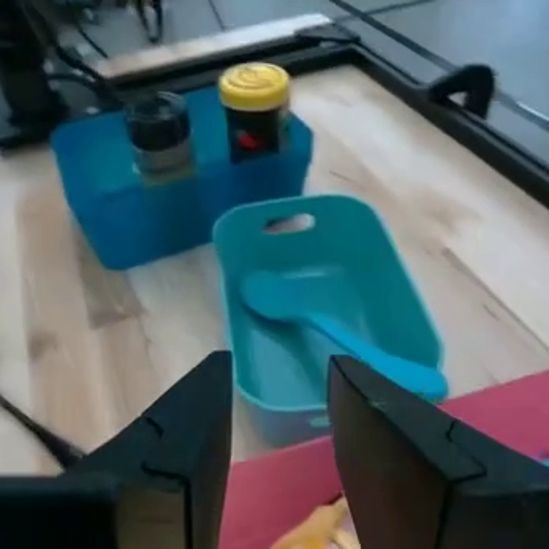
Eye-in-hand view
Operator: fingers to the blue spoon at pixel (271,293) how far
Tell me briefly.
Robot: Close to 24.0cm.
